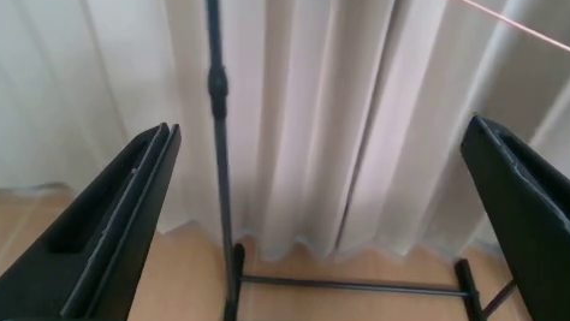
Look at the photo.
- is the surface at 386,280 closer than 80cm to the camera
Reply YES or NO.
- NO
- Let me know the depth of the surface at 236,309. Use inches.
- 47.4in
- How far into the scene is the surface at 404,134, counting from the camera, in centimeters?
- 103.3cm
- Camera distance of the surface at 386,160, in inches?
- 42.5in
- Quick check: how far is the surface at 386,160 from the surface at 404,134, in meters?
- 0.092m
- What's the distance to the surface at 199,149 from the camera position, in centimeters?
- 110.5cm
